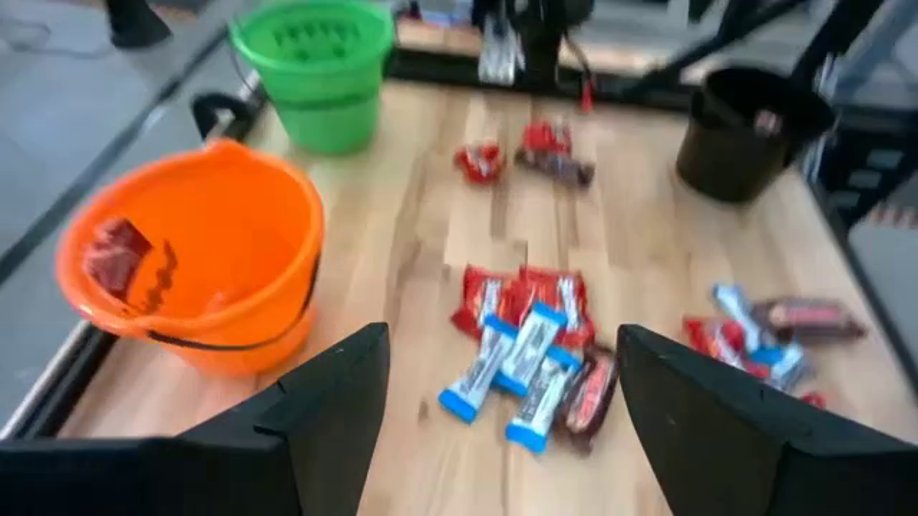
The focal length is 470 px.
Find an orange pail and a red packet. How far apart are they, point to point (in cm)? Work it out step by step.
Orange pail: at (190, 250), depth ≈ 40.1 cm
Red packet: at (485, 285), depth ≈ 45.4 cm
Gap in the image plane ≈ 26.1 cm
Depth gap = 45.4 - 40.1 = 5.3 cm
Total distance = sqrt(gap in the image plane^2 + depth gap^2) = sqrt(26.1^2 + 5.3^2) = 26.6 cm
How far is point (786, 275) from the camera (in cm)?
50.8
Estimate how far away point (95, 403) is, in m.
0.37
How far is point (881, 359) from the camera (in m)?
0.45
